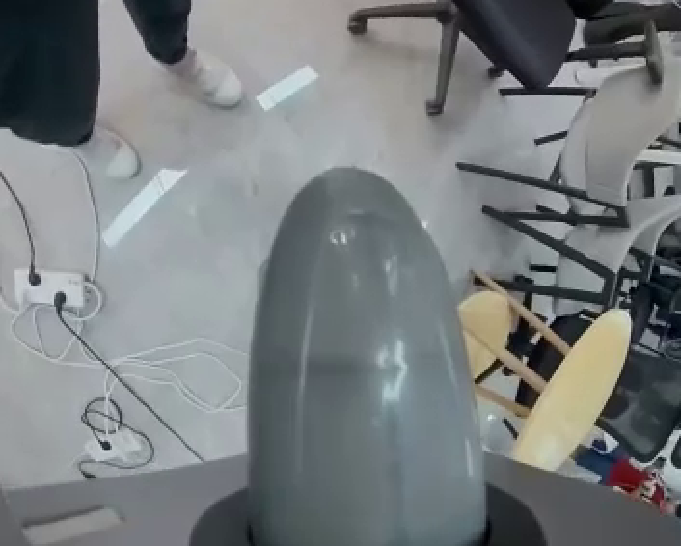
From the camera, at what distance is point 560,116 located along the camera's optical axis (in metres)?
1.178

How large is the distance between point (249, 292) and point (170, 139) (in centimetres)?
49.7

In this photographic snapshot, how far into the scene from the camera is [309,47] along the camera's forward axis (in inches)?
30.09

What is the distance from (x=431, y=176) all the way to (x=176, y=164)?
83.7 centimetres

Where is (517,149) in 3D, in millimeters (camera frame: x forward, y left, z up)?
(1134, -797, 585)

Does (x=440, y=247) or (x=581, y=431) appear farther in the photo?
(x=440, y=247)

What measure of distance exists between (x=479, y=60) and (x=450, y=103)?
260mm

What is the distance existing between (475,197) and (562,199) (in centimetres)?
72.2

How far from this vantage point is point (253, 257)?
89.0cm

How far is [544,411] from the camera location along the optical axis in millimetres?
487

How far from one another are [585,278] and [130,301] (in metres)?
1.434

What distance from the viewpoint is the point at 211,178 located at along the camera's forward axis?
790 millimetres

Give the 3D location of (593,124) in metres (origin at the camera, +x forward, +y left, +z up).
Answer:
(0.548, -0.643, 0.408)

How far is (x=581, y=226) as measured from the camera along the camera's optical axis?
78.3cm

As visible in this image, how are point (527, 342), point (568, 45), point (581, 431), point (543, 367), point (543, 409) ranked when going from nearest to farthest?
point (543, 409)
point (568, 45)
point (581, 431)
point (543, 367)
point (527, 342)

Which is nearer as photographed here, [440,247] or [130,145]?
[130,145]

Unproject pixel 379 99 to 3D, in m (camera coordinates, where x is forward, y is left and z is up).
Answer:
(0.880, -0.113, 0.574)

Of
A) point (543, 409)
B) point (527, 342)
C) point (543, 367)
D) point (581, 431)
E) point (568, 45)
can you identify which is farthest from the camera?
point (527, 342)

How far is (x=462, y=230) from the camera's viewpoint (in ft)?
3.752

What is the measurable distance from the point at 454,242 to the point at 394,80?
661mm

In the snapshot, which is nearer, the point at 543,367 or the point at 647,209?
the point at 647,209

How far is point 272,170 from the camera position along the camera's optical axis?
0.842m

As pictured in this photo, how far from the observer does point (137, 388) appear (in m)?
0.850
